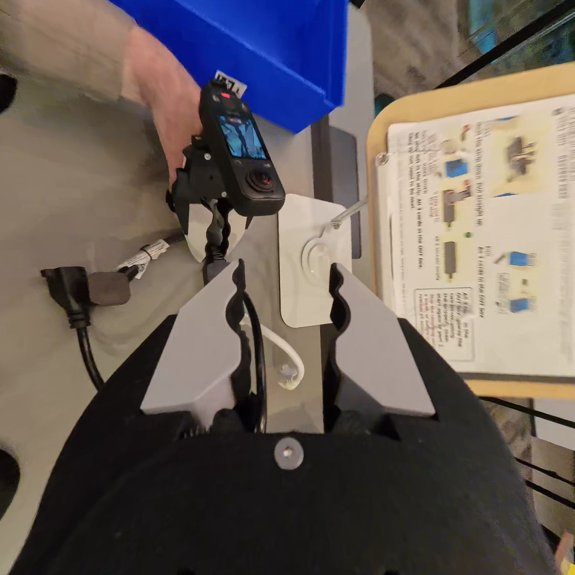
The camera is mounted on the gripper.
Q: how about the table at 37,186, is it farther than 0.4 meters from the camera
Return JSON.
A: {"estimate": false}
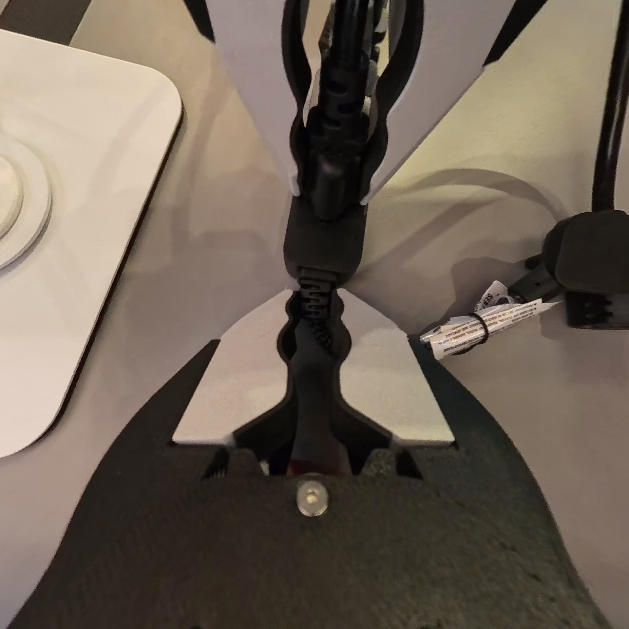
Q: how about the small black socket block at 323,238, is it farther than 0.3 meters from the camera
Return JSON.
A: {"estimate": false}
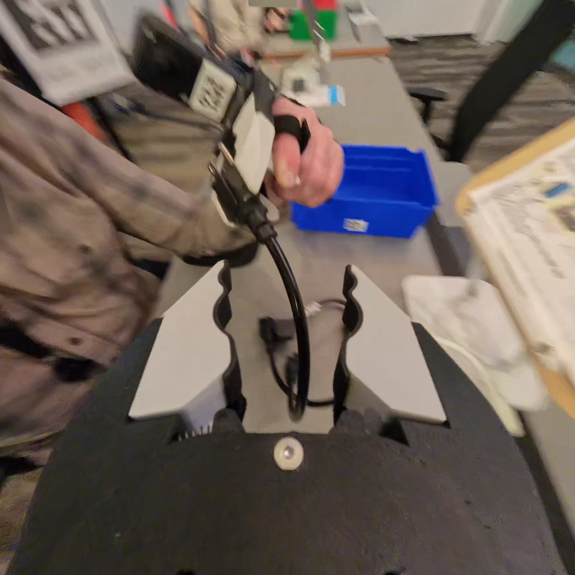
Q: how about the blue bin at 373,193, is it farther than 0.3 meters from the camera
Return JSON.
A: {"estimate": true}
